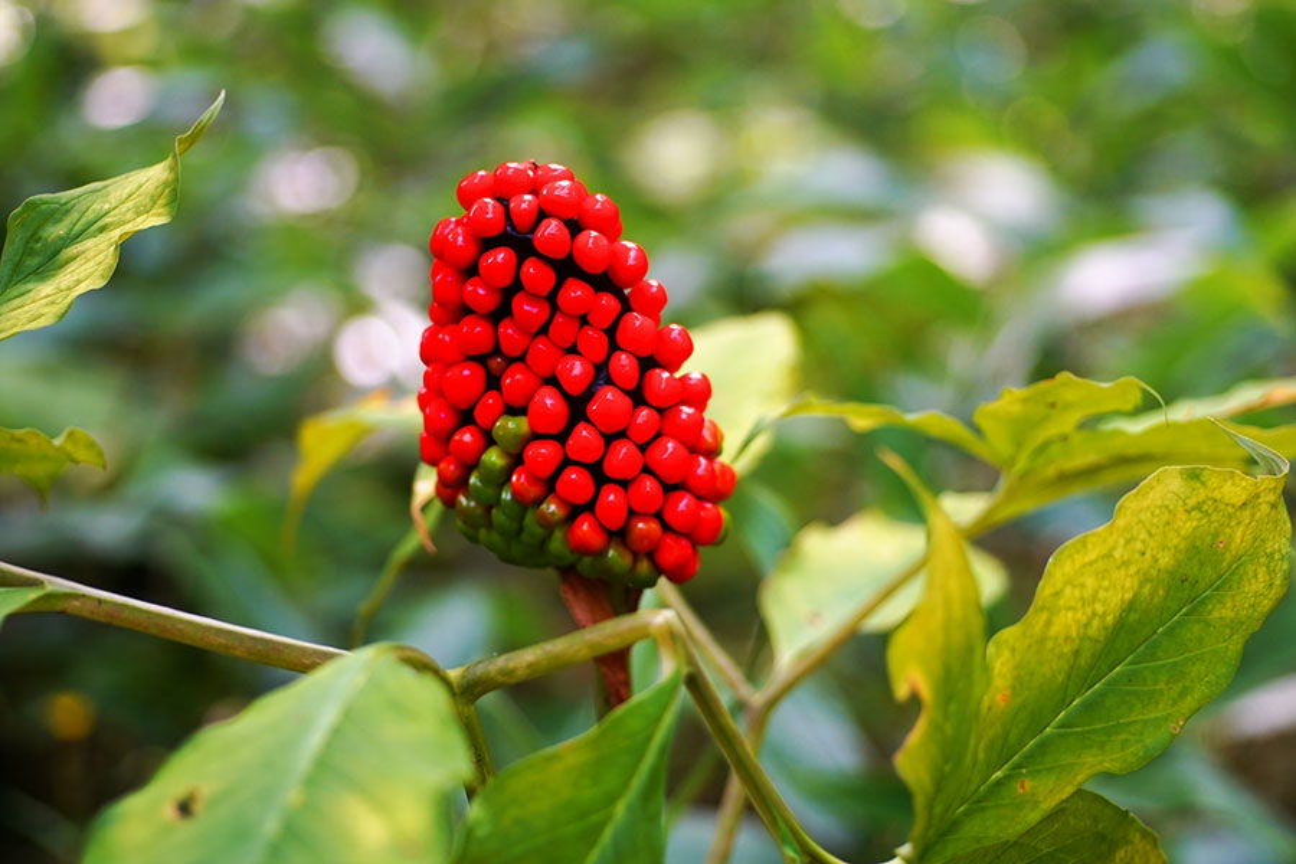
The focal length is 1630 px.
Could you tell me how long the jack-in-the-pulpit fruit at (563,388) is in the real world? Round it.
Answer:
The longest measurement of the jack-in-the-pulpit fruit at (563,388) is around 7 cm.
will need to grip the jack-in-the-pulpit fruit at (563,388), how wide is it
Round it.
Answer:
The width of the jack-in-the-pulpit fruit at (563,388) is 5 cm.
Which of these two is further from the camera: the yellow-green leaf at (850,581), the green leaf at (939,667)?
Answer:
Out of the yellow-green leaf at (850,581) and the green leaf at (939,667), the one further from the camera is the yellow-green leaf.
